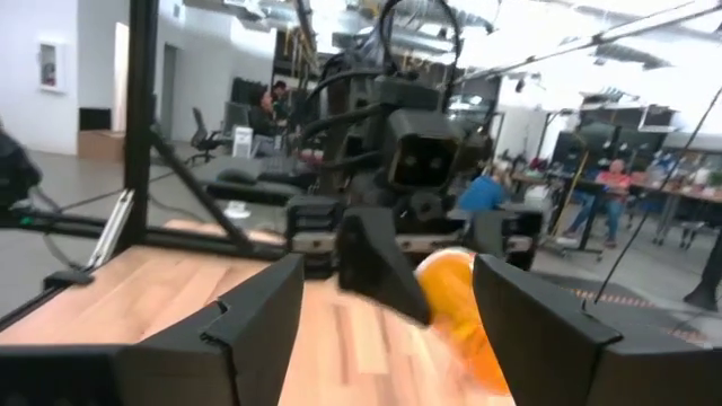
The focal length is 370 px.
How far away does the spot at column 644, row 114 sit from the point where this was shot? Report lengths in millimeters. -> 4900 millimeters.
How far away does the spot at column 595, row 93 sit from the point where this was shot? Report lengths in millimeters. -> 5054 millimeters.
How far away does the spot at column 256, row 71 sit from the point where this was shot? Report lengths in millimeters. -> 5008 millimeters.
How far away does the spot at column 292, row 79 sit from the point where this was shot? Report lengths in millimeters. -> 5037 millimeters.
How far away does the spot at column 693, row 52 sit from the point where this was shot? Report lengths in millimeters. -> 4272 millimeters.
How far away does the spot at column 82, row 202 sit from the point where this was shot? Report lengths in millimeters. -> 2871 millimeters.
